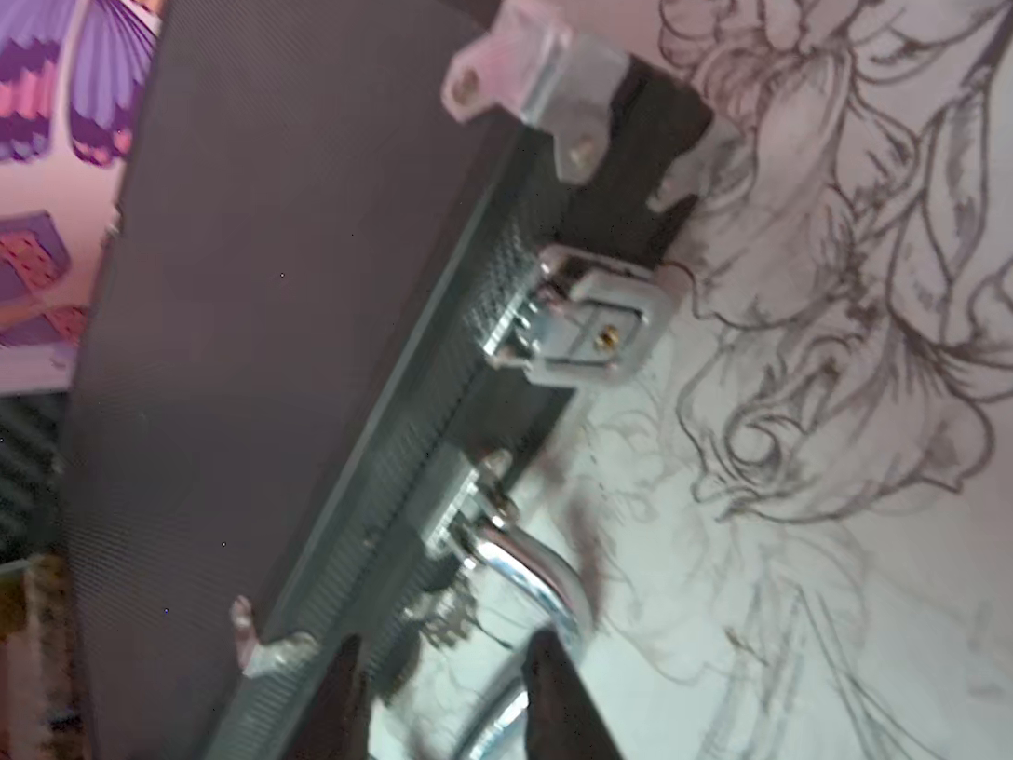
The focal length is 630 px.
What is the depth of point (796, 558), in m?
0.12
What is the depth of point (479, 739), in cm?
17.8
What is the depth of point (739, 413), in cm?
13.2
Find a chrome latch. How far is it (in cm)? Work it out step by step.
Position in the image: (581, 331)
Endpoints: (542, 385), (621, 262)
Apparent span = √((621 − 542)² + (385 − 262)²) = 146 px
True span ≈ 2.8 cm
Distance = focal length × true span / apparent span = 630 × 2.8 / 146 = 12.1 cm
